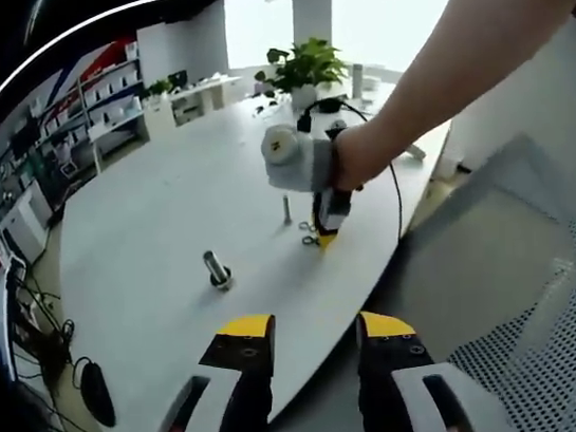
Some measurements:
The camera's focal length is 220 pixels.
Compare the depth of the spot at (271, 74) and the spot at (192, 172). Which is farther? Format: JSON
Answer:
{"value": "spot at (271, 74)"}
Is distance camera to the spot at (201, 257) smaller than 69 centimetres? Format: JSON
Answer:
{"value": true}
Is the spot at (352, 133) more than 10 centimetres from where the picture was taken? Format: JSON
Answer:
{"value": true}
